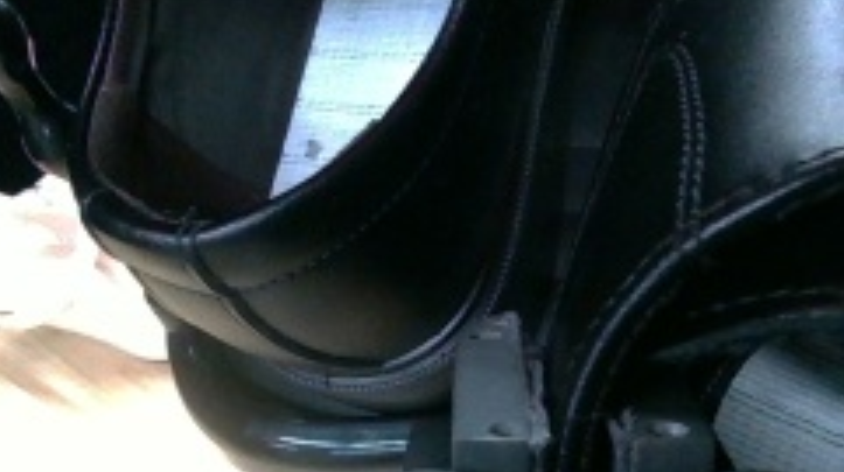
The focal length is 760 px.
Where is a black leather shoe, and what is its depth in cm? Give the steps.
Pixel: (316, 284)
Edge pixels: (86, 193), (534, 211)
Span in pixels = √((534 - 86)² + (211 - 193)²) = 448 px
Physical span ≈ 8.3 cm
Depth = focal length × physical span / span in pixels = 760 × 8.3 / 448 = 14.1 cm
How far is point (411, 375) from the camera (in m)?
0.174
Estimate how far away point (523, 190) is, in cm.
15.6
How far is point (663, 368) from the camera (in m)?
0.087
